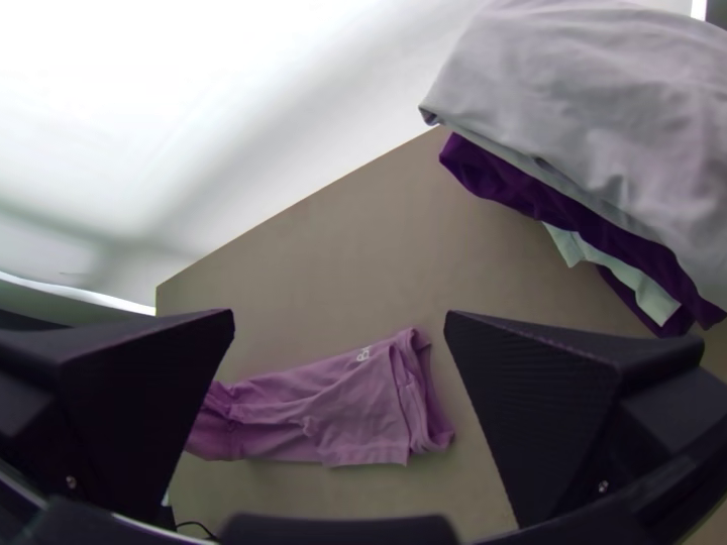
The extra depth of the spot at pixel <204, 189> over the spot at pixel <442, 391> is 9.2 inches.
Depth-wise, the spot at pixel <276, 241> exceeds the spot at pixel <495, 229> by 8.3 inches.
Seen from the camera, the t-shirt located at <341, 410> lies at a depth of 16.0 inches.
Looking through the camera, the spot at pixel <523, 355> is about 2.7 inches away.
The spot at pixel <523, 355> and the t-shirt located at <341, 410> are 14.8 inches apart.
